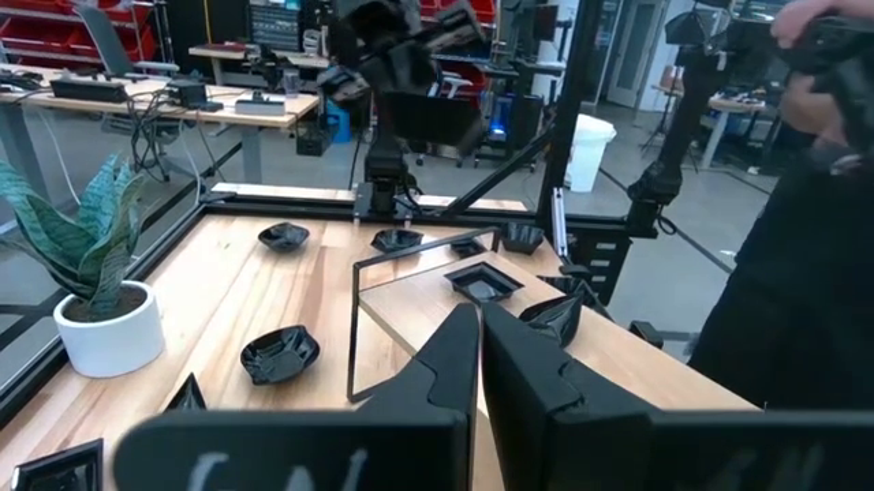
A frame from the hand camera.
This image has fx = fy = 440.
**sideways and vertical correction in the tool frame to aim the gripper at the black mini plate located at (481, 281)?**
0.032 m to the right, then 0.140 m down

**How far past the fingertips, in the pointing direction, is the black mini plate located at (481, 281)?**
Around 0.340 m

